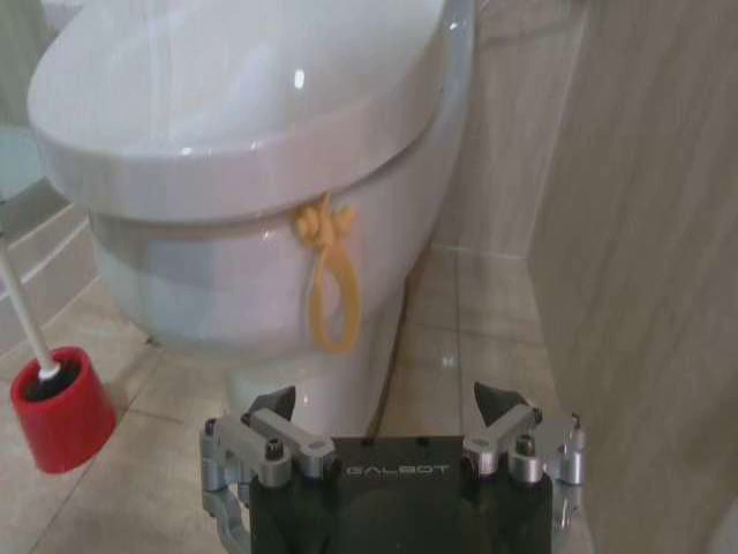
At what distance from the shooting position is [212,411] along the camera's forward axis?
65.3 centimetres

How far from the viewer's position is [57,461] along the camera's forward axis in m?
0.60

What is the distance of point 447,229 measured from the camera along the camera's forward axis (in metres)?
0.98

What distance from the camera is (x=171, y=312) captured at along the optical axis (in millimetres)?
279

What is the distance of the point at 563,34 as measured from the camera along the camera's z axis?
769 mm
